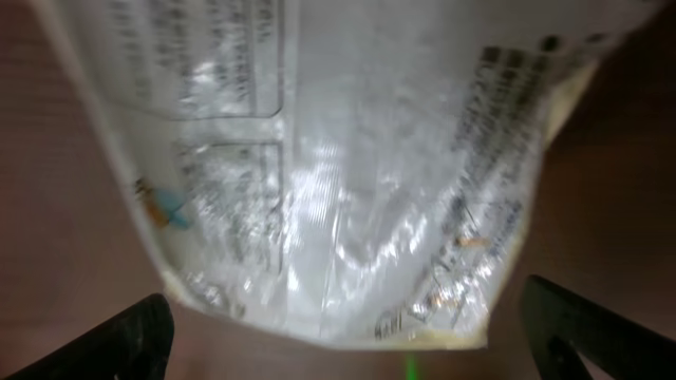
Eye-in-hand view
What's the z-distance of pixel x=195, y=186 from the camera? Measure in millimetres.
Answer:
73 millimetres
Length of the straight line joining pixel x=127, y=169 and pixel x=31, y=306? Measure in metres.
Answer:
0.196 metres
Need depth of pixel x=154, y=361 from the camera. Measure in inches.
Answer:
3.4 inches
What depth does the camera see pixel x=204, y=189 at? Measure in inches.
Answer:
2.9 inches
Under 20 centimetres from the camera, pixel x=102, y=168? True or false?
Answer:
True
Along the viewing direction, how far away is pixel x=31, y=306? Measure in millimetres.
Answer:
198 millimetres
